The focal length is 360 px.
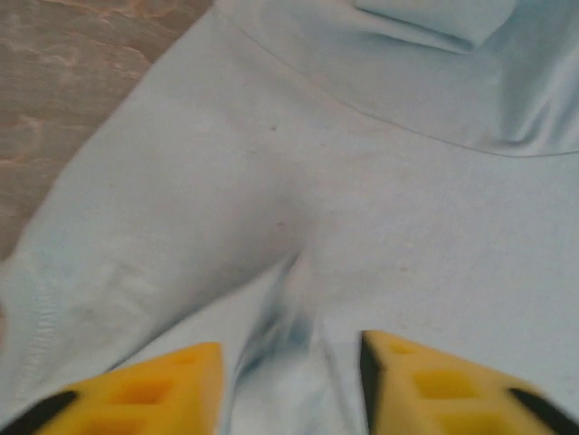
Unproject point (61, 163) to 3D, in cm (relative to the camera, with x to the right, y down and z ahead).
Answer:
(-11.7, -2.9, 18.4)

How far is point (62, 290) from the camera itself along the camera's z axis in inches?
7.44

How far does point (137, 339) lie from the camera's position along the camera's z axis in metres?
0.190

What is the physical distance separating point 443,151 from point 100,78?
18.1cm

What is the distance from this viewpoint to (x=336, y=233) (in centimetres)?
18.6

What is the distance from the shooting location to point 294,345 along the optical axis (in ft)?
0.623

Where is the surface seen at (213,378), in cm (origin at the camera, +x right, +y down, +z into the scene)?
(-1.7, 3.7, 8.3)

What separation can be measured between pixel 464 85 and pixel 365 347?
0.154m

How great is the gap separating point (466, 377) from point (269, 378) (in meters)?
0.142

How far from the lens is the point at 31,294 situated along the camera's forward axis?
0.621 feet

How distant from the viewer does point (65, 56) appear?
18.1 centimetres

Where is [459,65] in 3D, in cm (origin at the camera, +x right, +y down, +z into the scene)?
(8.9, -7.8, 18.0)

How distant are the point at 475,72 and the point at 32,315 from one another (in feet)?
0.873

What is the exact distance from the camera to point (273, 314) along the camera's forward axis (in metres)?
0.189

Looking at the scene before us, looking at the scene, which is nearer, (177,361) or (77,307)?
(177,361)

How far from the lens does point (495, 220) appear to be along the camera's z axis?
0.185m

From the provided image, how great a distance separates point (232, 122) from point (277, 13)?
0.196ft

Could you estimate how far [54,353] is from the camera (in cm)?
19.1

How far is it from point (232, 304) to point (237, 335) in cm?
1.7

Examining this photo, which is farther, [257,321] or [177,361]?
[257,321]
